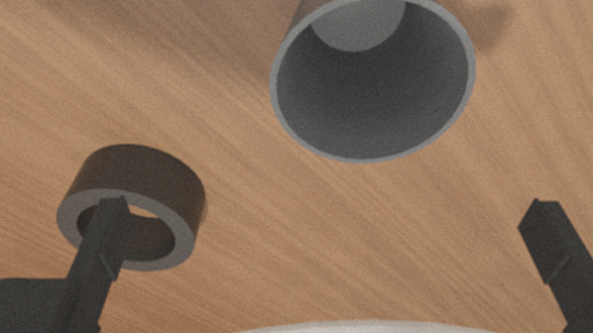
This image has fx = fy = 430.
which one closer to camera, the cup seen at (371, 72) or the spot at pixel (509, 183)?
cup seen at (371, 72)
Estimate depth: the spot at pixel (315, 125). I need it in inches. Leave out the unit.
8.6
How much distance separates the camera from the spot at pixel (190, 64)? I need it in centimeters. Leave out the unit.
27.8
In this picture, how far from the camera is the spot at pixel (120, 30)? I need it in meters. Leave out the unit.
0.262
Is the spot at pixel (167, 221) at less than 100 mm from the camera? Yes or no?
No
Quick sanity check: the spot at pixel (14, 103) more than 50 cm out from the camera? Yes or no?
No
